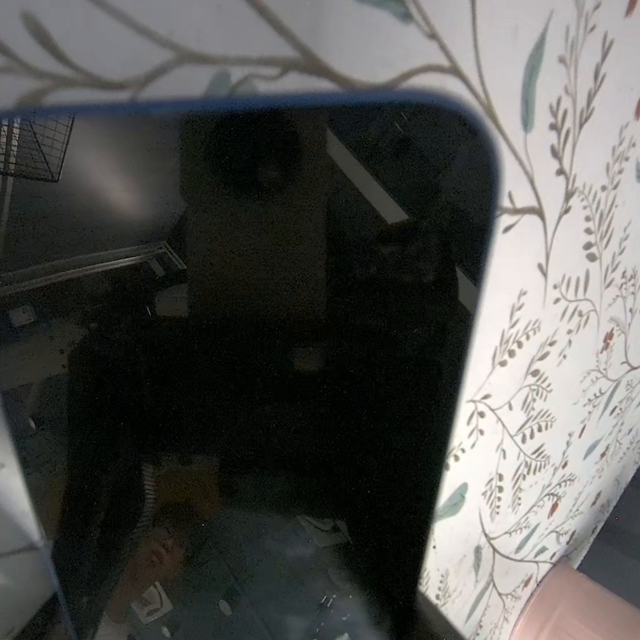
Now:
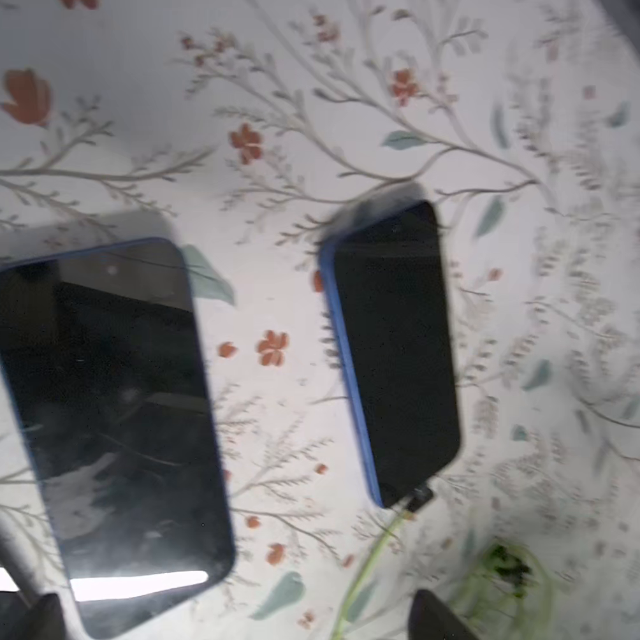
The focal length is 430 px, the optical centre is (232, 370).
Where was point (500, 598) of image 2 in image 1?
out of view
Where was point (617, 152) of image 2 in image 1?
[627, 218]
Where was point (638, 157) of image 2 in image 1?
[639, 238]
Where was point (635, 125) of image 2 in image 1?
out of view
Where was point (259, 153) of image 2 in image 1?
out of view
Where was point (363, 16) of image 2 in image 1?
out of view
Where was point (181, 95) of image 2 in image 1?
out of view
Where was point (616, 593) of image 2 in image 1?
out of view
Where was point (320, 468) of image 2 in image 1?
out of view
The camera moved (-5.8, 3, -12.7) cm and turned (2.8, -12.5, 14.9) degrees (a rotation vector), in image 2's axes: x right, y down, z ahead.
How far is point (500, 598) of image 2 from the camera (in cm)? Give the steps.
In image 1: out of view, so can't triangulate
Estimated depth ≈ 32.6 cm
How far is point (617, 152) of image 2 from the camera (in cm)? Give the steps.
In image 1: (627, 218)
Lens distortion: small, but non-square pixels can throw off triangulation
Estimated depth ≈ 29.0 cm
